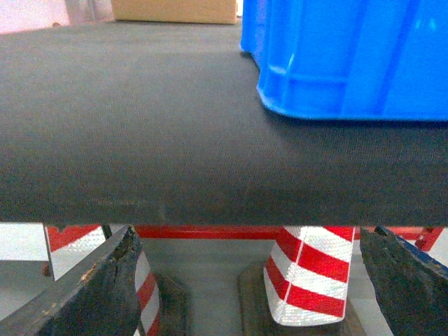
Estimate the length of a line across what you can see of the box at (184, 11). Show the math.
Real size ≈ 44.2 cm
Opposite edges: (113, 11), (236, 11)
Apparent size = 236 - 113 = 123 px
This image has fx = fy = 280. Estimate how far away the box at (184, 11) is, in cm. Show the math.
Depth = focal length · real size / apparent size = 280 · 44.2 / 123 = 100.6 cm
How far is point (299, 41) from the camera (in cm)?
16.5
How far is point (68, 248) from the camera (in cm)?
58.9
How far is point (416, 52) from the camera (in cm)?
16.2
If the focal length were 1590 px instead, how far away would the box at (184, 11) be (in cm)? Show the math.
Depth = focal length · real size / apparent size = 1590 · 44.2 / 123 = 571.4 cm
